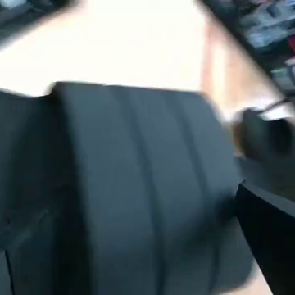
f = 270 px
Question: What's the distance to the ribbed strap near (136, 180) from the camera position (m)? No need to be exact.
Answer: 0.09 metres

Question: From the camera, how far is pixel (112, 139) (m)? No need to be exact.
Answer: 0.09 metres

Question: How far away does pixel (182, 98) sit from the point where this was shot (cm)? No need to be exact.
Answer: 12 centimetres

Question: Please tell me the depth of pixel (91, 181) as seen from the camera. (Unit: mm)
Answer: 81 millimetres

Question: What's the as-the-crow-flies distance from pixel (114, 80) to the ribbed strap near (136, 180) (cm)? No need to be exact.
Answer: 15 centimetres

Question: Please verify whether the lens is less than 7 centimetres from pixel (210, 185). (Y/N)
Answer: N

